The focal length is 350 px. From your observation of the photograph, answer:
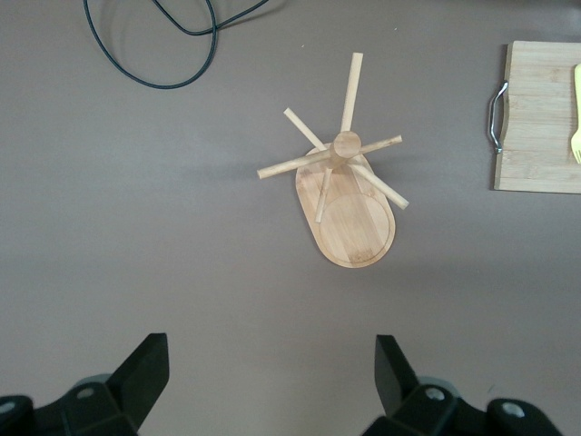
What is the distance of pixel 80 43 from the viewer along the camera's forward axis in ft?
1.930

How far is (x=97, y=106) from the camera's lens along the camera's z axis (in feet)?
1.959

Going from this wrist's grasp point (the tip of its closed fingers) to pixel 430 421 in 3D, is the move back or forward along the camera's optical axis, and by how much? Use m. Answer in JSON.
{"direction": "back", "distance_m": 0.073}

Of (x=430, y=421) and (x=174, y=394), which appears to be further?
(x=174, y=394)

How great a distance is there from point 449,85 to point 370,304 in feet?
1.298

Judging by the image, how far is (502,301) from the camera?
616 millimetres

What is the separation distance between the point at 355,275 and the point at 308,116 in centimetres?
28.5

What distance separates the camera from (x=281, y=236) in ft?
2.009

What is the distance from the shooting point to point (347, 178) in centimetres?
59.1

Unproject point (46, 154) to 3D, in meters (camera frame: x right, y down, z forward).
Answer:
(-0.428, -0.117, 0.606)

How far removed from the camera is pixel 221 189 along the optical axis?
607 mm

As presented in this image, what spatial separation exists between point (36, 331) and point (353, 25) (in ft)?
2.543

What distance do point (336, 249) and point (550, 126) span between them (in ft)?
1.325

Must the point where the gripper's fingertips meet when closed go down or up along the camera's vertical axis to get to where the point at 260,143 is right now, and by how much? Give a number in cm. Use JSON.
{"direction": "up", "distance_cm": 19.6}

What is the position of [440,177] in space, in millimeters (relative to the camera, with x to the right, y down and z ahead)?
(251, -76, 598)

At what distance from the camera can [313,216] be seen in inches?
23.53

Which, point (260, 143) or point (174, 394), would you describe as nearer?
point (260, 143)

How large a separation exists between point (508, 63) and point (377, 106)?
0.220 m

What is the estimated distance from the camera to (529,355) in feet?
2.047

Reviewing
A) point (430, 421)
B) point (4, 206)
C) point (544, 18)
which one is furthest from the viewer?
point (4, 206)

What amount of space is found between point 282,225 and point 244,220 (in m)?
0.067

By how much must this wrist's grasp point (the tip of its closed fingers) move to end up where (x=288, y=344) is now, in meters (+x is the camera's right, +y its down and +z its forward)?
(0.001, 0.158, 0.466)

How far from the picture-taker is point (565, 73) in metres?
0.563

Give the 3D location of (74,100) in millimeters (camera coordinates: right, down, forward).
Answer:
(-374, -208, 597)

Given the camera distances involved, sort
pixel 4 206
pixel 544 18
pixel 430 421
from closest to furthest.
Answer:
pixel 430 421 < pixel 544 18 < pixel 4 206

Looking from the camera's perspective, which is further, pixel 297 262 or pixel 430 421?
pixel 297 262

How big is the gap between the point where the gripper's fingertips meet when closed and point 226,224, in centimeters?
46.4
